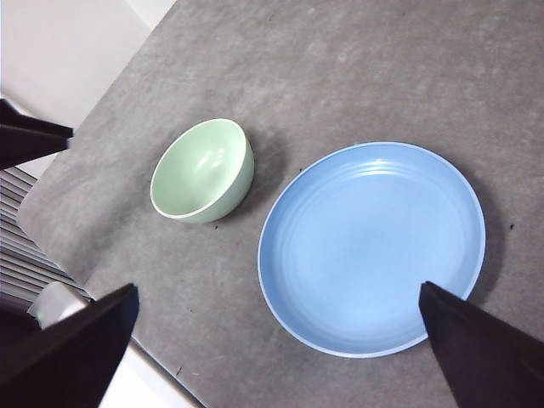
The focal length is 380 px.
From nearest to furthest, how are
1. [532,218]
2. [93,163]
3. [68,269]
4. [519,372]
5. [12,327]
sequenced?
1. [519,372]
2. [532,218]
3. [12,327]
4. [68,269]
5. [93,163]

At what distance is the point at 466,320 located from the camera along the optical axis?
0.095m

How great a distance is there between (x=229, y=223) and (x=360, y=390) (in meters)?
0.227

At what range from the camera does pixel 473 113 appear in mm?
365

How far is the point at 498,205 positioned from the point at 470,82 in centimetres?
13.9

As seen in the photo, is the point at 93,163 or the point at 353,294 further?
the point at 93,163

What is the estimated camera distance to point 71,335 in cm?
8.9

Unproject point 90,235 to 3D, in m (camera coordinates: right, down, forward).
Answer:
(-0.276, 0.048, 0.565)

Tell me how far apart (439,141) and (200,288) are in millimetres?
290

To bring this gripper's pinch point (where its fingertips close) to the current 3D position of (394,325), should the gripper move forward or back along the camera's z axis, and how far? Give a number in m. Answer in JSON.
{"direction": "forward", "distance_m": 0.178}

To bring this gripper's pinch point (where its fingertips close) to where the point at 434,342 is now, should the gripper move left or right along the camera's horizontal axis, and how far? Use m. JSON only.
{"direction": "right", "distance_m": 0.044}

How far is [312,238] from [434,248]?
112 millimetres

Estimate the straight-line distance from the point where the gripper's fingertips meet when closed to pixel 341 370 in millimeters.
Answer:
222

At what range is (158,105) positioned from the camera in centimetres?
65.8

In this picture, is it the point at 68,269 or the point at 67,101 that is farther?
the point at 67,101

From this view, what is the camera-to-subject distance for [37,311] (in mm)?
536

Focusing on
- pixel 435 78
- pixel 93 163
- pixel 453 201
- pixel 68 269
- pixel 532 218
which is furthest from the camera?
pixel 93 163

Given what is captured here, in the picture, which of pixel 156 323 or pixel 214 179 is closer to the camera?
pixel 156 323

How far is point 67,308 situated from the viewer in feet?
1.671

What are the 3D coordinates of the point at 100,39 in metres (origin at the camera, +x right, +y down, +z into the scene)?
(-0.576, -0.530, 1.247)

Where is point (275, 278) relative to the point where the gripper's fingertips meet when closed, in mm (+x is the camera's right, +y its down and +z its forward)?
(-4, 42, 241)

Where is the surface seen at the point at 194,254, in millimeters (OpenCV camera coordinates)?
(-99, 61, 449)

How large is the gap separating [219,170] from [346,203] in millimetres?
195

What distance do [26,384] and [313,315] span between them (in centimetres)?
27.7

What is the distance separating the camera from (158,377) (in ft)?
1.283

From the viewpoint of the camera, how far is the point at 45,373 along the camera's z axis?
0.266 feet

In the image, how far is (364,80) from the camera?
1.494 ft
